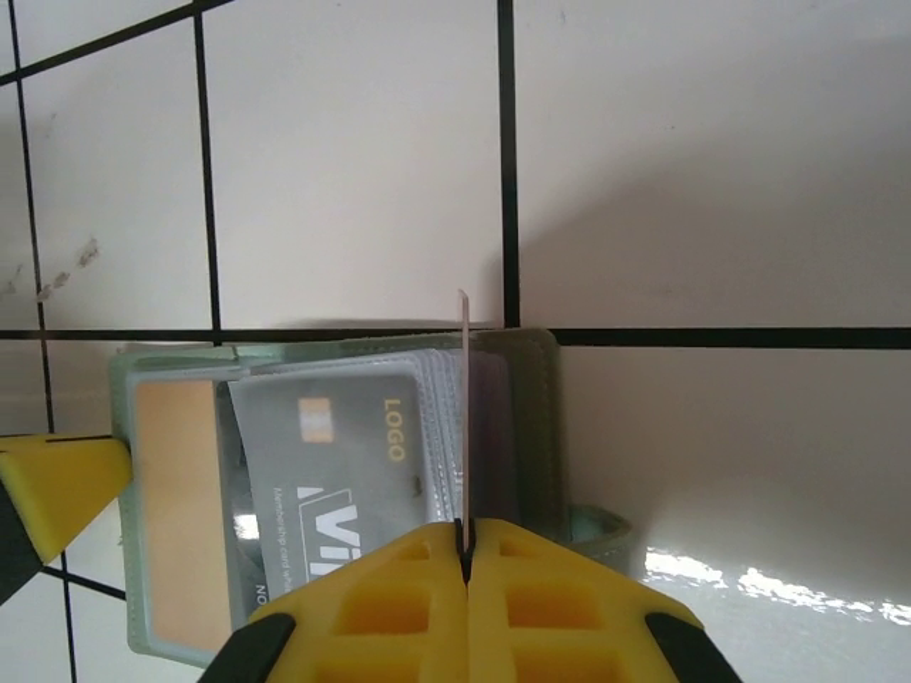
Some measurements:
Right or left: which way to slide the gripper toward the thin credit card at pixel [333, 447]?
left
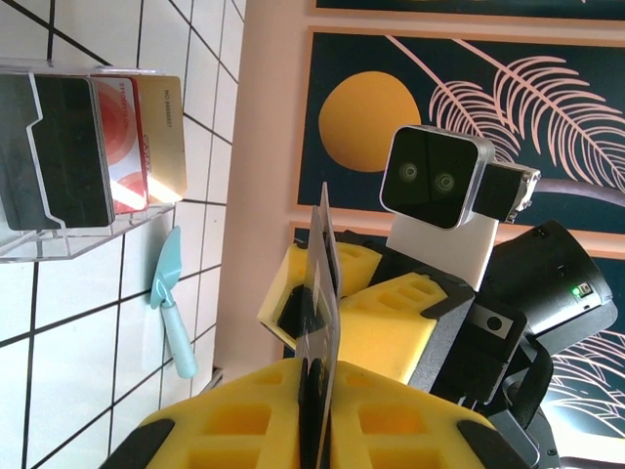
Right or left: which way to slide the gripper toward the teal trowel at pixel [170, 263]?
left
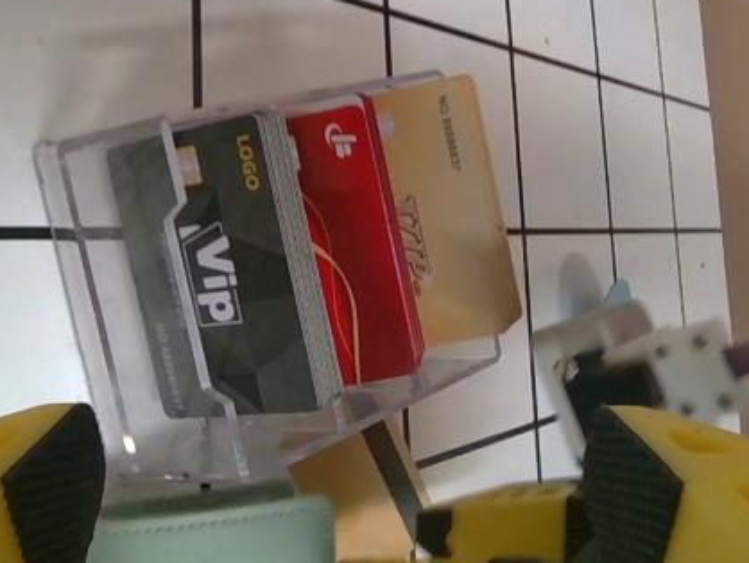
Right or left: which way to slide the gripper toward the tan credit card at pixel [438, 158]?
right
